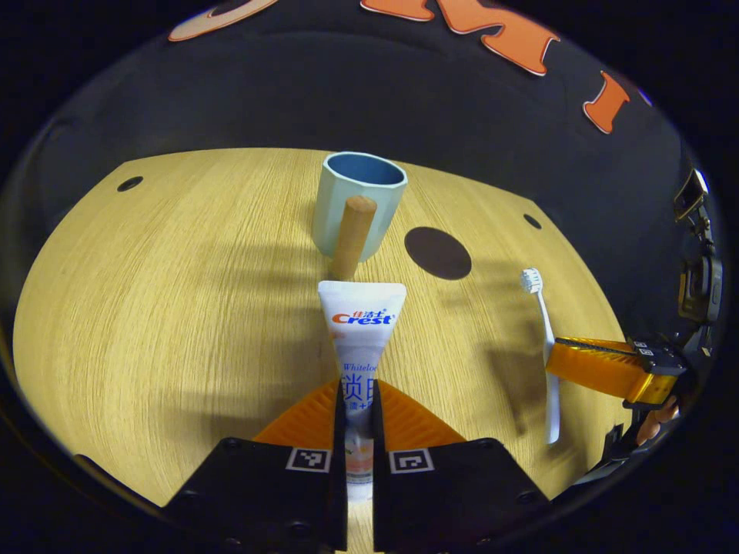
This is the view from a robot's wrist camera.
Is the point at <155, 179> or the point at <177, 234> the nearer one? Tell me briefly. Going with the point at <177, 234>.
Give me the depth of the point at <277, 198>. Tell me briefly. Close to 32.3 centimetres.
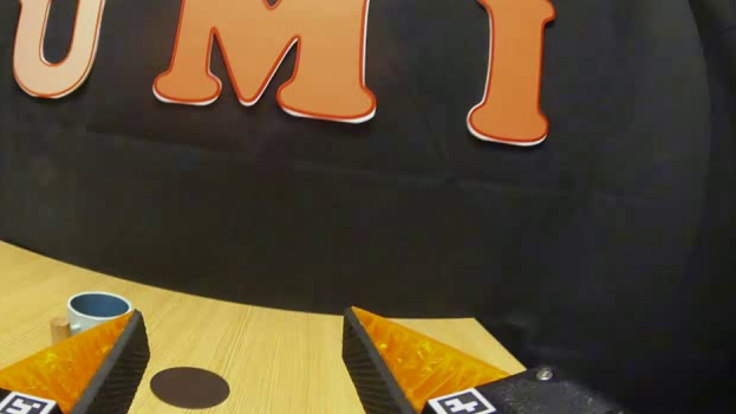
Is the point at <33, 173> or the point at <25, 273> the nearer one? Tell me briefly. Going with the point at <25, 273>.
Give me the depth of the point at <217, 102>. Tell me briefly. Close to 54.2 centimetres.
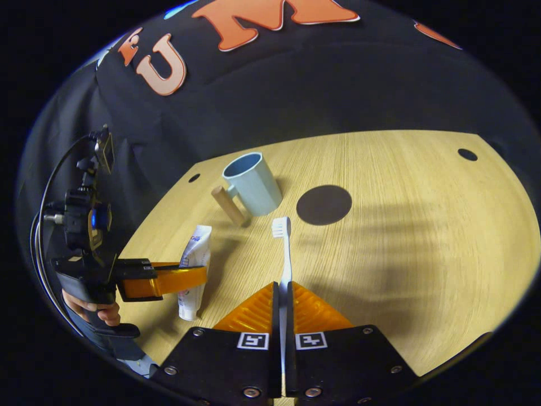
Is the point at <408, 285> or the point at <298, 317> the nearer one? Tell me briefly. Going with the point at <298, 317>.
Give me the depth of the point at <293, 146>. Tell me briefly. Close to 48.0 centimetres.
